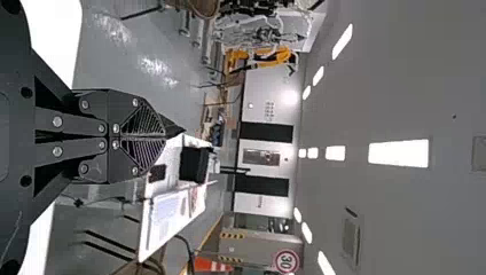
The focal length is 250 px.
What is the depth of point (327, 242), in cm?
502.7
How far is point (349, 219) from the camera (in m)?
3.99
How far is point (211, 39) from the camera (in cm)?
448.1
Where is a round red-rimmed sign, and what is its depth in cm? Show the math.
Pixel: (285, 260)
Edges: (274, 261), (299, 261)
Span in the image = 299 − 274 = 25 px
Real span ≈ 47.8 cm
Depth = focal length × real span ÷ span in the image = 250 × 47.8 ÷ 25 = 478.0 cm
